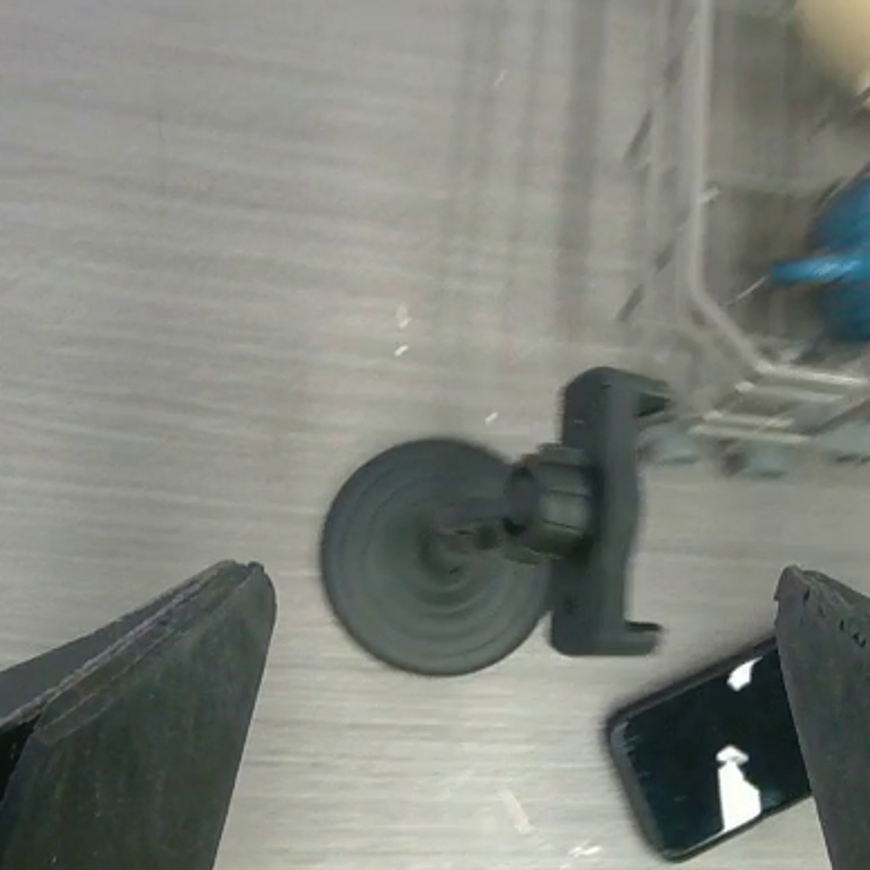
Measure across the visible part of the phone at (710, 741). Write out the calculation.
True span ≈ 7.5 cm
Endpoints: (681, 681), (751, 824)
Apparent span = sqrt((751 - 681)^2 + (824 - 681)^2) = 159 px
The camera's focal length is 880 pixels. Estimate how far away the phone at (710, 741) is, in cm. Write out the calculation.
Depth = focal length * true span / apparent span = 880 * 7.5 / 159 = 41.5 cm
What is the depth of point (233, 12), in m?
0.446
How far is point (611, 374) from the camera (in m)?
0.235
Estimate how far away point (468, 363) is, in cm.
44.0
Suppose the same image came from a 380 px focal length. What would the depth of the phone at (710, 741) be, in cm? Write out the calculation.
Depth = focal length * true span / apparent span = 380 * 7.5 / 159 = 17.9 cm
